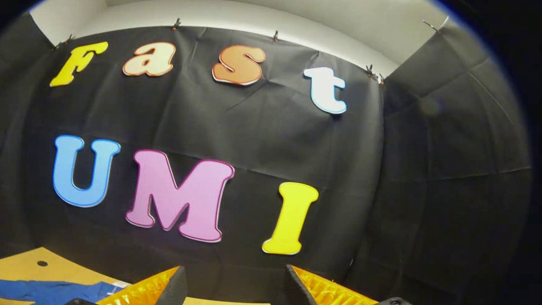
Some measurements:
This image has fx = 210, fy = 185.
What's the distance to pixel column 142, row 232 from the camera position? About 552 millimeters
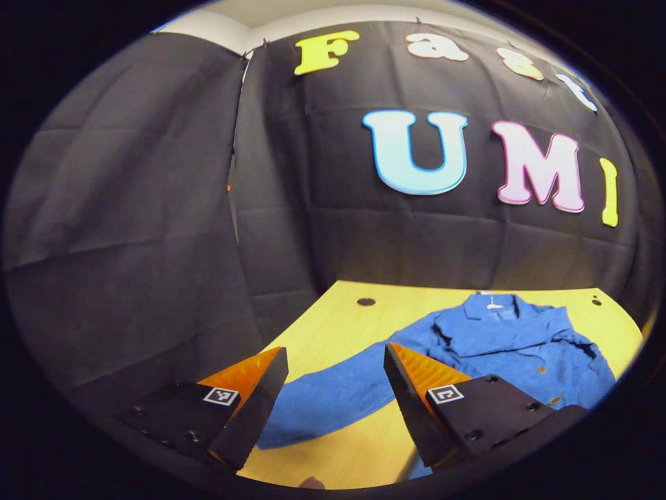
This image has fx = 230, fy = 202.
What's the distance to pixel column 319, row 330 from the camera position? About 477 millimeters
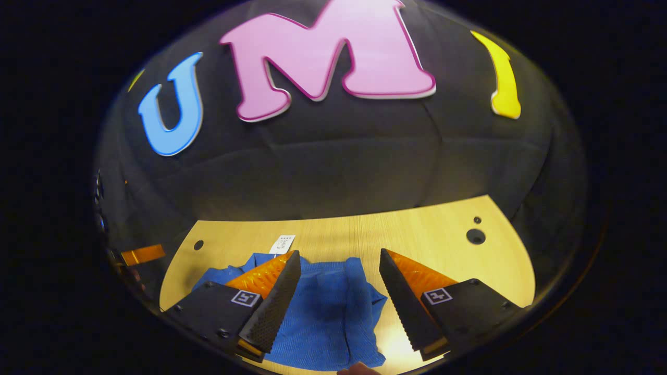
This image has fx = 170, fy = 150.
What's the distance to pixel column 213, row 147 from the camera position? About 309 millimeters
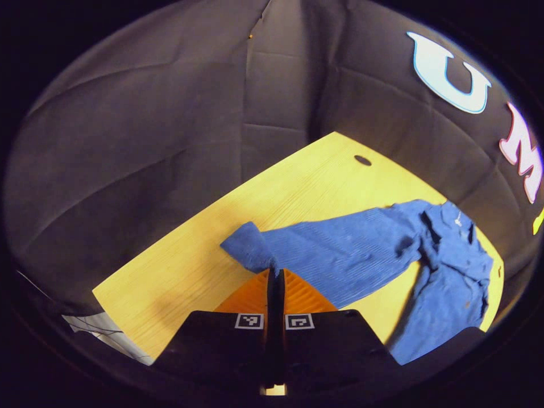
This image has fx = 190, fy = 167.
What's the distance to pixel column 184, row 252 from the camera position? About 203 millimeters
